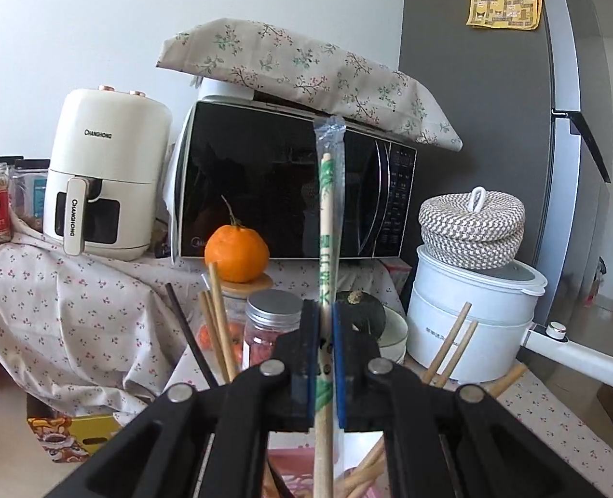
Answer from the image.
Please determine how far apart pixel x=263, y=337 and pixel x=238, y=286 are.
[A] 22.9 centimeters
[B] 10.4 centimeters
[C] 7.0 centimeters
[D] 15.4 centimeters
[B]
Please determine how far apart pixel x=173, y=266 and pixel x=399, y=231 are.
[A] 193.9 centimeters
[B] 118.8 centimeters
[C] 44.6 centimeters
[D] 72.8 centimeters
[C]
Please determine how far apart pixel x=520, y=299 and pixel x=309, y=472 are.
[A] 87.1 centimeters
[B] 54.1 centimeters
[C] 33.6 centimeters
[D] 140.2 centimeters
[C]
